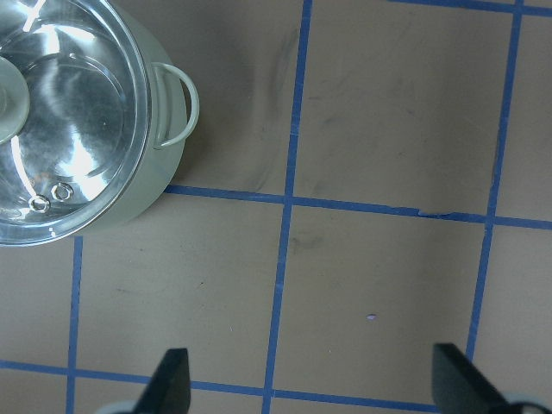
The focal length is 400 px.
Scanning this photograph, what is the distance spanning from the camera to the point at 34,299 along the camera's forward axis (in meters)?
0.483

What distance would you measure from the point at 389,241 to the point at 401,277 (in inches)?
1.82

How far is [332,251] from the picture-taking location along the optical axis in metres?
0.473

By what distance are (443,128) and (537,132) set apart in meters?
0.108

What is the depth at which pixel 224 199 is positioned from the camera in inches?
18.48

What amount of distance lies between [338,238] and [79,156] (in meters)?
0.292

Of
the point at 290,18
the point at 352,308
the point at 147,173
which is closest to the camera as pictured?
the point at 147,173

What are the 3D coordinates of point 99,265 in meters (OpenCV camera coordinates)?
(-0.218, 0.073, 0.478)

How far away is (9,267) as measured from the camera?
1.576 ft

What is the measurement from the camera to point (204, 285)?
1.571 feet

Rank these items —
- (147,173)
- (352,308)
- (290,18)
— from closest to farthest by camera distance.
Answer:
1. (147,173)
2. (290,18)
3. (352,308)

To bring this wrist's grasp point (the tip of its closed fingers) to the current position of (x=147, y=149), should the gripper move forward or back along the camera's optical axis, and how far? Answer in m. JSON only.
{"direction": "forward", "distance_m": 0.176}

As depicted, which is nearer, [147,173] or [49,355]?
[147,173]

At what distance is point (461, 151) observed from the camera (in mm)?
460

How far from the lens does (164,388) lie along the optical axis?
0.116 m

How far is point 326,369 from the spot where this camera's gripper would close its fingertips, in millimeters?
358

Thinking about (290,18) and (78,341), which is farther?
(78,341)

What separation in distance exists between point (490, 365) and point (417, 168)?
10.07 inches

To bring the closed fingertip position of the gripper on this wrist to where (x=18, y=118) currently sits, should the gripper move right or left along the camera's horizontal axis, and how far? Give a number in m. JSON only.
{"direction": "left", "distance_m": 0.208}

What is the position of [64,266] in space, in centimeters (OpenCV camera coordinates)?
(-26.1, 7.5, 47.9)

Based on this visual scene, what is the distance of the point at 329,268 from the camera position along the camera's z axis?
1.557 feet

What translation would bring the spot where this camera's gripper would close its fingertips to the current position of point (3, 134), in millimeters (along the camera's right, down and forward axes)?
(-218, -112, 136)

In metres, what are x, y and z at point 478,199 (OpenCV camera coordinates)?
(0.230, -0.006, 0.464)

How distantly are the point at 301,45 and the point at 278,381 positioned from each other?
0.400 m

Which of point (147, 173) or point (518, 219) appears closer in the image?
point (147, 173)

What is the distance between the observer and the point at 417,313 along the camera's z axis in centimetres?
47.7

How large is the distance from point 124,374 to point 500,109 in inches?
21.56
